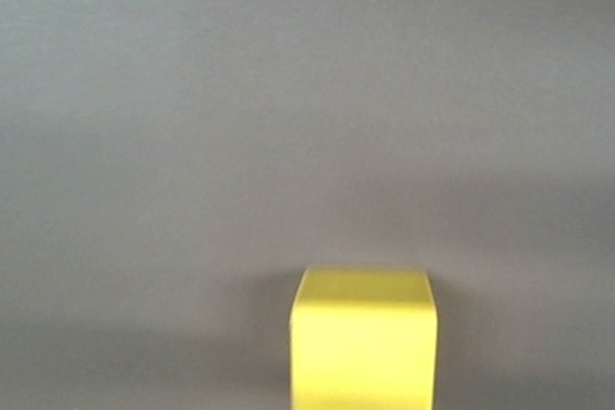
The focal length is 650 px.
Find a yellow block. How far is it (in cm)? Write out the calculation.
Pixel: (362, 322)
Endpoints: (293, 352), (434, 357)
Apparent span = √((434 − 293)² + (357 − 352)²) = 141 px
Actual span ≈ 4.9 cm
Depth = focal length × actual span ÷ apparent span = 650 × 4.9 ÷ 141 = 22.6 cm
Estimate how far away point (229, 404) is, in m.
0.281
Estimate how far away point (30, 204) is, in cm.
25.8
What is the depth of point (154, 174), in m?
0.254
